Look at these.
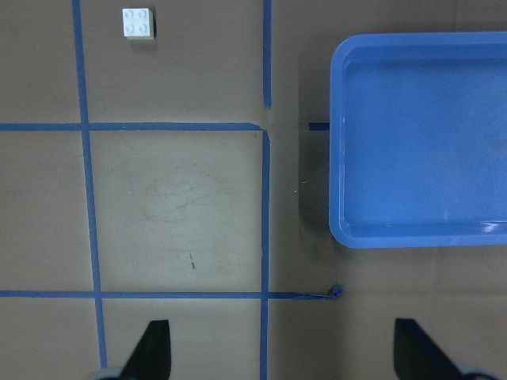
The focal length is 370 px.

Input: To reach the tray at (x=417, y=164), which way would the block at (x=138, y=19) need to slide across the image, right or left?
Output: right
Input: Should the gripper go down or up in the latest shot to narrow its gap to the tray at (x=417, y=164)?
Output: up
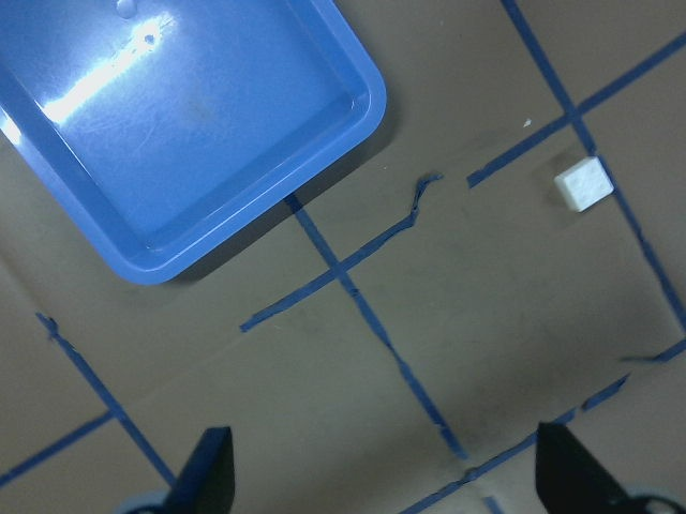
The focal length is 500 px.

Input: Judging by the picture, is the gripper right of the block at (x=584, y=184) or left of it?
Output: left
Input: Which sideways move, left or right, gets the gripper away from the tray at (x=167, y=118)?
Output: right
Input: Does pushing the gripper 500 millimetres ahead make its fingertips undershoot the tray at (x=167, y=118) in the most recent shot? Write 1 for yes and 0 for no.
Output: 0
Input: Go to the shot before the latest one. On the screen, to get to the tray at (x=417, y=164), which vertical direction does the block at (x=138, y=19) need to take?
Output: down
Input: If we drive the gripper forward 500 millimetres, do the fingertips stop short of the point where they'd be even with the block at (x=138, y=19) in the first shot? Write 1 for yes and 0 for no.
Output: 0
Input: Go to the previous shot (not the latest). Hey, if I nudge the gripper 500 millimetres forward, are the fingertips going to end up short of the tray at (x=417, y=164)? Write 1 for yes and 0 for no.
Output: 0
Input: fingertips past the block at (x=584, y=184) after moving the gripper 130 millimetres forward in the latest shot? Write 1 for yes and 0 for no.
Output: 0
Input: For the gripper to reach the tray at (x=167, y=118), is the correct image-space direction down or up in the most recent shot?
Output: up
